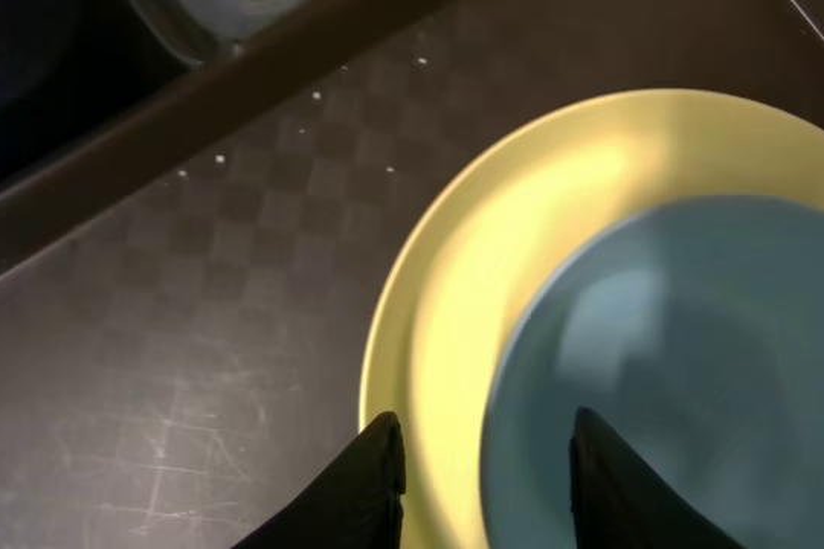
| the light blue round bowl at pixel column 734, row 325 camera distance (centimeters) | 15 |
